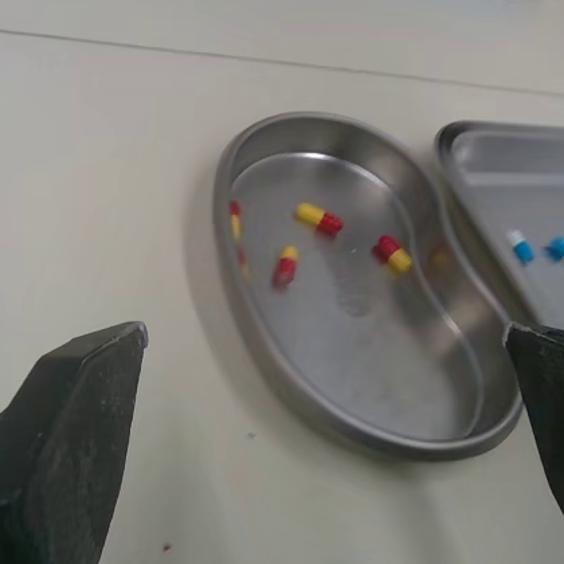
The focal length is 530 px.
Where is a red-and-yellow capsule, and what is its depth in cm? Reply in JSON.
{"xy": [326, 222], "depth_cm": 24.5}
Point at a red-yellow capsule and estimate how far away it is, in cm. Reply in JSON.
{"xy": [285, 271], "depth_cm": 22.3}
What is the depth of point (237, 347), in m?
0.197
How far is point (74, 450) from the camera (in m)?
0.068
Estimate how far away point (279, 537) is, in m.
0.162
